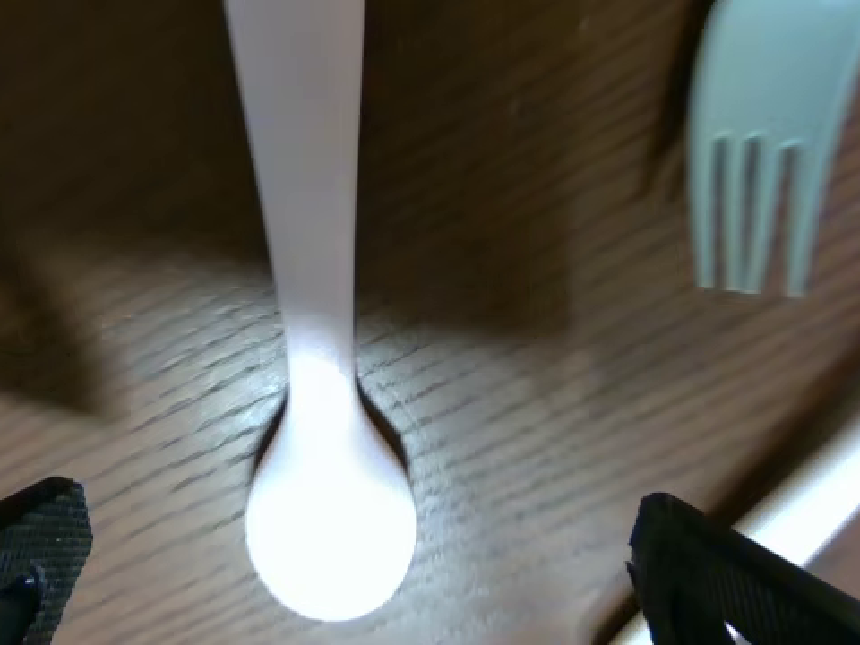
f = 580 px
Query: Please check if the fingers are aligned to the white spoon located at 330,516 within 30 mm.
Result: Yes.
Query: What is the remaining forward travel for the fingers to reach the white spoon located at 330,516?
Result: That'd be 0.7 in.
